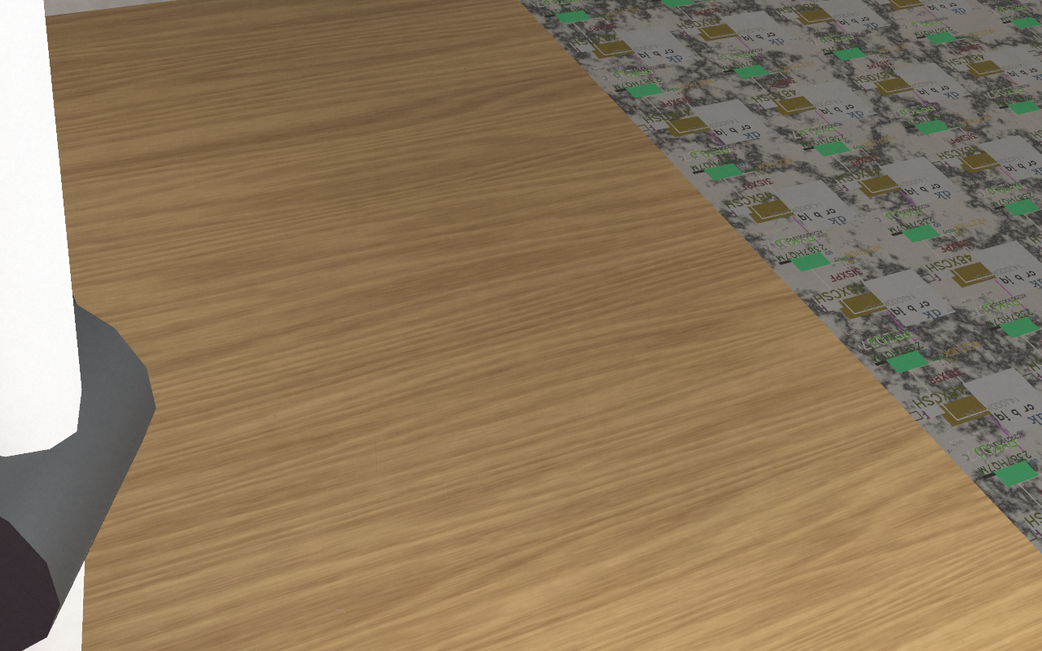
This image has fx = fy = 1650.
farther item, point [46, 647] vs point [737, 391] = point [737, 391]
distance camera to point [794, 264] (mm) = 2163
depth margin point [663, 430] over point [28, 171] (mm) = 419
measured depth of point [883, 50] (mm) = 2635
